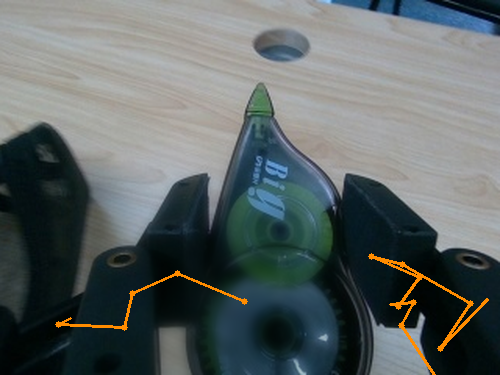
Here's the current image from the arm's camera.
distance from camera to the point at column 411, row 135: 24 centimetres
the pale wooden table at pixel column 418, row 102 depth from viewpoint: 26 centimetres
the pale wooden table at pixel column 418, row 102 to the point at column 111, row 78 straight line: 24 centimetres
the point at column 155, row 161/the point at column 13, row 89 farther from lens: The point at column 13, row 89
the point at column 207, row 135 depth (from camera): 24 centimetres
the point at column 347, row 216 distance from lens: 9 centimetres
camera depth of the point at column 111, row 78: 27 centimetres
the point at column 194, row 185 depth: 10 centimetres
